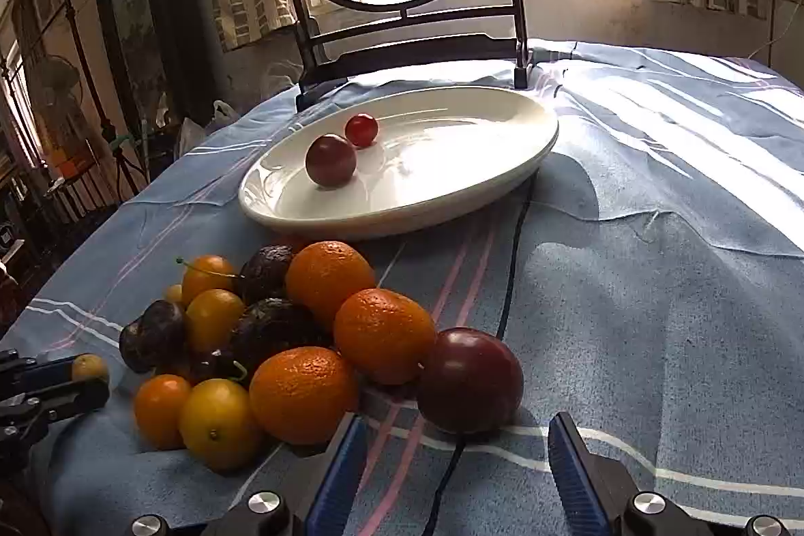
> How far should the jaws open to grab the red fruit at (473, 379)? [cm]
roughly 3.6cm
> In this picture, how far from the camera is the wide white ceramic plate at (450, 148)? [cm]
roughly 33.6cm
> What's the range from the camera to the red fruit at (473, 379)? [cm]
roughly 13.8cm
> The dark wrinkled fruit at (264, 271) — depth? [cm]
roughly 19.5cm
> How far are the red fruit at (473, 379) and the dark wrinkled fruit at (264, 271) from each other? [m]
roughly 0.125m
